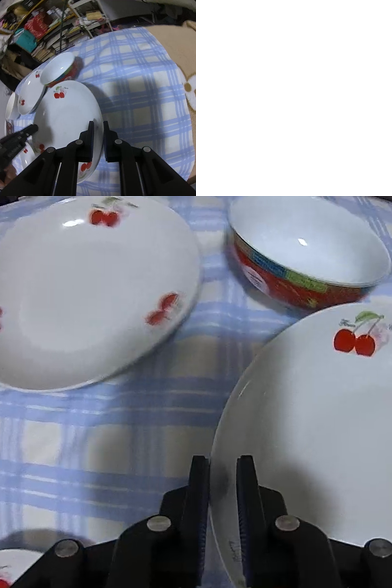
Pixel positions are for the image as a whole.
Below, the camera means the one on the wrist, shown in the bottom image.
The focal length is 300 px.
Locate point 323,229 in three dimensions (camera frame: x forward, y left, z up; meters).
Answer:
(0.195, -0.096, 0.126)

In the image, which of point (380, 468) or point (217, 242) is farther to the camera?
point (217, 242)

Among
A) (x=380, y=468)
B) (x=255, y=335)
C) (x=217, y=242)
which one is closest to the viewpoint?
(x=380, y=468)

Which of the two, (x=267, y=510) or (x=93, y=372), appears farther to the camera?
(x=93, y=372)

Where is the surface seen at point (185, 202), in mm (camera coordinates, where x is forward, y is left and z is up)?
(238, 14, 172)

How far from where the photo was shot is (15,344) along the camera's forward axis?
196mm

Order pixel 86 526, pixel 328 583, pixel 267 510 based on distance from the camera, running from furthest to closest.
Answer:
1. pixel 86 526
2. pixel 267 510
3. pixel 328 583

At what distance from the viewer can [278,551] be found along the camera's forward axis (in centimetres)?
6.9

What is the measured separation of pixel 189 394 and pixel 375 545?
0.13m

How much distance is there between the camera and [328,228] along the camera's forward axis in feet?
0.63

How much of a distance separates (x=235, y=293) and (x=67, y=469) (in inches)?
6.38

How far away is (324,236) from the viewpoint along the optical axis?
197mm

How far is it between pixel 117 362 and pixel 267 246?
5.52 inches

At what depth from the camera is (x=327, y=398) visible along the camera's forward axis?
0.15 m

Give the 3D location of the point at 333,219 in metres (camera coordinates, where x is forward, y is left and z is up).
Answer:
(0.188, -0.103, 0.133)

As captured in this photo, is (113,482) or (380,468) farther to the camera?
(113,482)

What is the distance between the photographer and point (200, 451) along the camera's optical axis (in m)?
0.17

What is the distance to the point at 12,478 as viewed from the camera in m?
0.17

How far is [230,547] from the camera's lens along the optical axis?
11.0cm

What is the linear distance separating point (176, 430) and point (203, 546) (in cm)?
9.9

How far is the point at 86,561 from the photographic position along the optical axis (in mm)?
67

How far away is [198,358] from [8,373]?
0.13m

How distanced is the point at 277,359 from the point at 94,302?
0.14m
